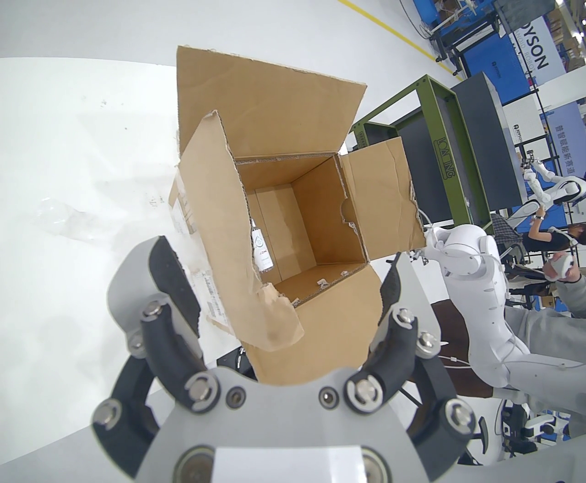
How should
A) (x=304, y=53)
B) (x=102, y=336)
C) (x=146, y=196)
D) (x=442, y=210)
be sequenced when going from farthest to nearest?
(x=304, y=53) > (x=442, y=210) > (x=146, y=196) > (x=102, y=336)

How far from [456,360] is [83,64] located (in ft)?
4.308

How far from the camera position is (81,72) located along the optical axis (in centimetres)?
34.4

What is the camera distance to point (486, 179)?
44.45 inches

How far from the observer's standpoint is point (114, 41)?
2.958 feet

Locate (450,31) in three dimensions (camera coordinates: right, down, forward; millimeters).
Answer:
(2876, -3710, 3391)

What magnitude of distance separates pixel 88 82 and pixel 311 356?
1.929 ft

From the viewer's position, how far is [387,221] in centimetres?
44.5

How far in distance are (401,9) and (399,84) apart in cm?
183.8

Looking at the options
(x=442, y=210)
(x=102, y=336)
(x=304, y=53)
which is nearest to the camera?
(x=102, y=336)

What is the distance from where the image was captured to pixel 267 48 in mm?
1400

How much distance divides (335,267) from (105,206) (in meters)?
0.437

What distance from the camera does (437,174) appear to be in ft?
3.857

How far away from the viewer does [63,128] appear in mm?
325

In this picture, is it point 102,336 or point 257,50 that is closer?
point 102,336

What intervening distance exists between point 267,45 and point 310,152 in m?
1.549

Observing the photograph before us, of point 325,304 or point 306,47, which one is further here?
point 306,47

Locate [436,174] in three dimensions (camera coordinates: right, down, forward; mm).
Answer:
(829, -385, 1178)

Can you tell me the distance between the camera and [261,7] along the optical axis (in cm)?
142.9

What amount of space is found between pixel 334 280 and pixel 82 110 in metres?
0.525

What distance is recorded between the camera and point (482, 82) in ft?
3.327

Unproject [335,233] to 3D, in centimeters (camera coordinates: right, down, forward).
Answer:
(10.9, -2.2, 48.1)

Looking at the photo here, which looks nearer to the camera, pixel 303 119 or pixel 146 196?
pixel 303 119
